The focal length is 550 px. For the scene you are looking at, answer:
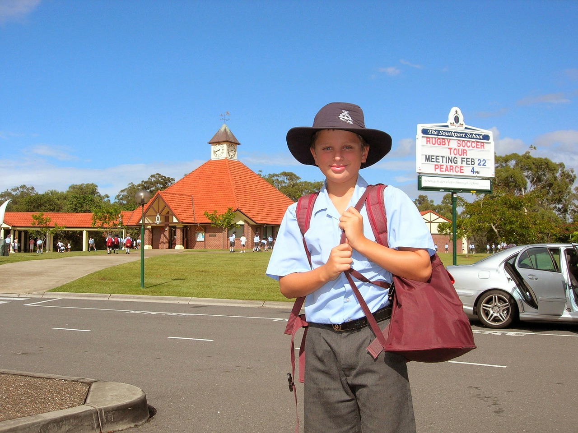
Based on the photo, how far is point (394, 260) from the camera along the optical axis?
220cm

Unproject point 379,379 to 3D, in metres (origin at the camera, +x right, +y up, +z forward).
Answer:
(0.38, -0.68, 2.26)

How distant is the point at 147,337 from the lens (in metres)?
8.95

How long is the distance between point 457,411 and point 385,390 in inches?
127

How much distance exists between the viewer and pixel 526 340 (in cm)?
888

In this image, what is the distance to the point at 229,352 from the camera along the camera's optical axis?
25.4 ft

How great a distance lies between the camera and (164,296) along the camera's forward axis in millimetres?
15328

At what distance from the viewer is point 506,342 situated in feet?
28.6

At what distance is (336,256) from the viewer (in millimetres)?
2232

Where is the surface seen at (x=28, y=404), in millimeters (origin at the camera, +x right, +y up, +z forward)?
(-2141, -1548, 4480)

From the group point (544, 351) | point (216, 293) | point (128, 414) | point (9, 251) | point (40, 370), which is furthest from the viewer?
point (9, 251)

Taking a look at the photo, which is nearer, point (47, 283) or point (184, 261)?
point (47, 283)

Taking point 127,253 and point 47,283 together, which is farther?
point 127,253

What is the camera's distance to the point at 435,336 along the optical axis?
2.13 meters

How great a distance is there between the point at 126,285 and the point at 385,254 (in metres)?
16.7

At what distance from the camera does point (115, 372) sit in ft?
21.3

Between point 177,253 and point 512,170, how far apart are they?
4451 cm

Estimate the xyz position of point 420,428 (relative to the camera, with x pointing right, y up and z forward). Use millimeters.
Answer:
(1106, -1791, 4602)

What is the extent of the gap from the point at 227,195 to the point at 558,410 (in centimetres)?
5178

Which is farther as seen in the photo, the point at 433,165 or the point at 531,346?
the point at 433,165

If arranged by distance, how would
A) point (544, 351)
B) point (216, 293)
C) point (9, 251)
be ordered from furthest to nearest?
point (9, 251)
point (216, 293)
point (544, 351)

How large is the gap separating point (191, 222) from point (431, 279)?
5214 cm

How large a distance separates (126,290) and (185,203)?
39.5 metres
